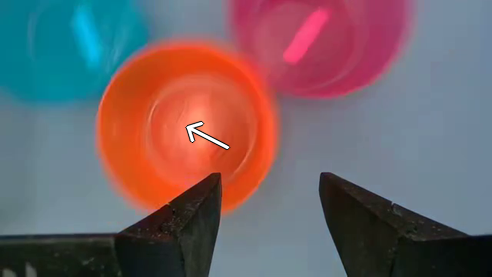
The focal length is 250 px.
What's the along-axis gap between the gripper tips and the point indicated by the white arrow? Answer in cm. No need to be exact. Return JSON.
{"answer_cm": 10}
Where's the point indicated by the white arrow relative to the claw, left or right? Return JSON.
{"answer": "left"}
